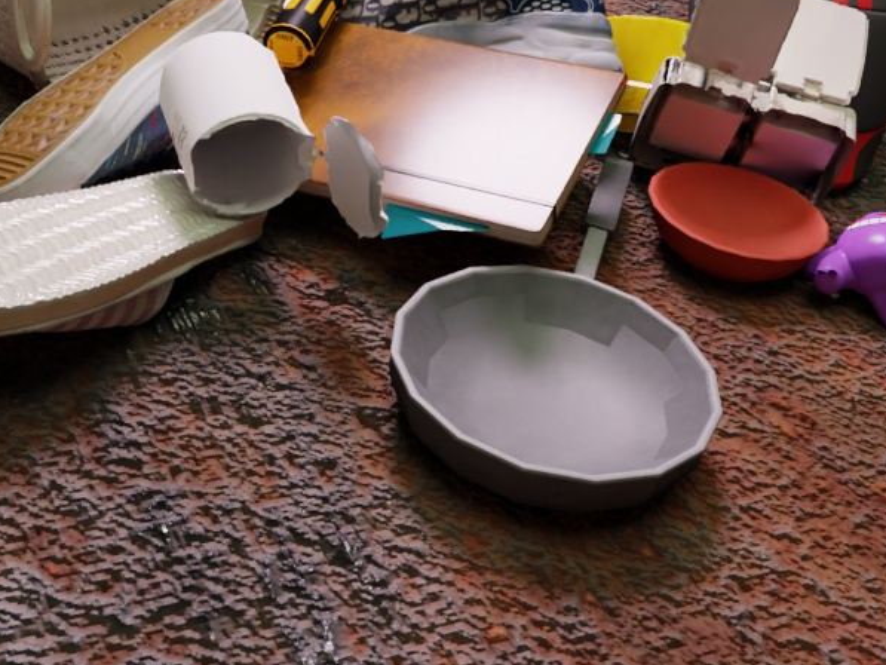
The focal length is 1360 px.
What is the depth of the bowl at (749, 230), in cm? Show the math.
Opposite edges: (647, 188), (829, 241)
Physical size ~ 12.8 cm
Size in pixels = sqrt((829 - 647)**2 + (241 - 188)**2) = 190 px
Depth = focal length * physical size / size in pixels = 1360 * 12.8 / 190 = 91.6 cm
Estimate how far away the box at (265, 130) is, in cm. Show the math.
Opposite edges: (171, 55), (375, 237)
Physical size ~ 16.1 cm
Size in pixels = sqrt((375 - 171)**2 + (237 - 55)**2) = 273 px
Depth = focal length * physical size / size in pixels = 1360 * 16.1 / 273 = 80.2 cm
